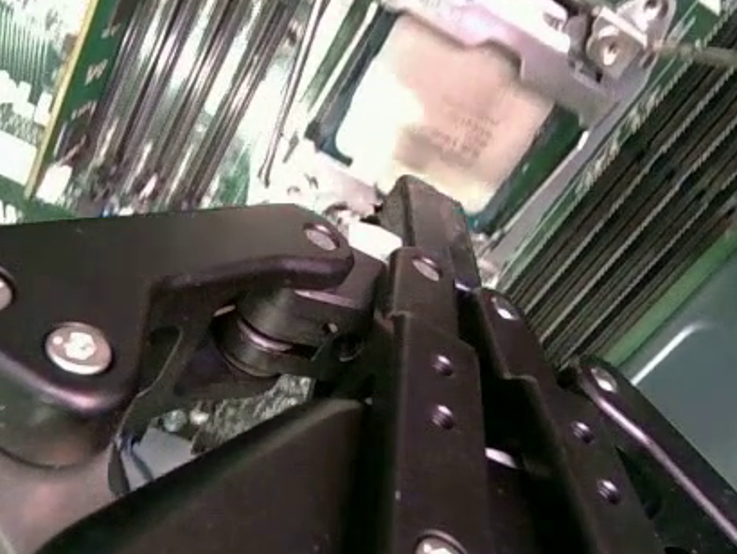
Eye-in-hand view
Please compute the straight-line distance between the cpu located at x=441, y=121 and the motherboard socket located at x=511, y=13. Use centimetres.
3.1 centimetres

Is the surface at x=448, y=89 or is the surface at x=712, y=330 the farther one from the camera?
the surface at x=712, y=330

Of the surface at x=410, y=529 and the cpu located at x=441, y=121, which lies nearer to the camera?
the surface at x=410, y=529

